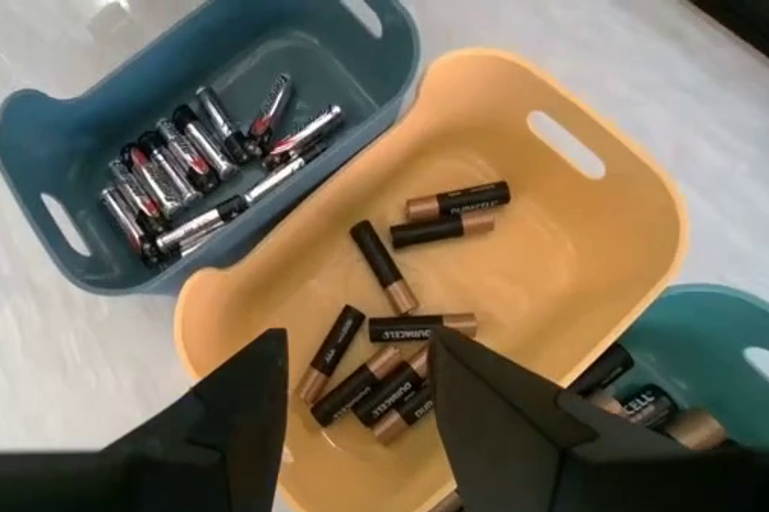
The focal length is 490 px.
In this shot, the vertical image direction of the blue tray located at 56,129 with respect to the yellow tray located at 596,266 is up.
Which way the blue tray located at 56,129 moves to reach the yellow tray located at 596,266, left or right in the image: right.
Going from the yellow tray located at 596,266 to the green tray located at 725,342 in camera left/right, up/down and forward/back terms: 25 millimetres right, 25 millimetres down and 30 millimetres back.
